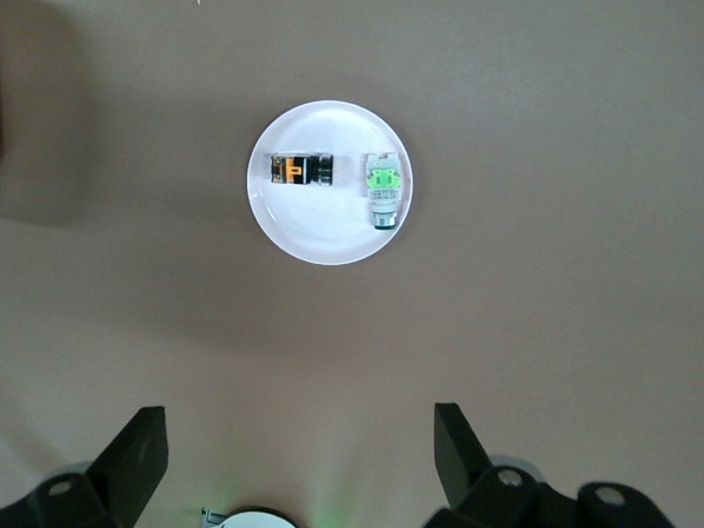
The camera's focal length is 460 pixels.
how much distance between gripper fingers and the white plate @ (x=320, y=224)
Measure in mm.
approximately 379 millimetres
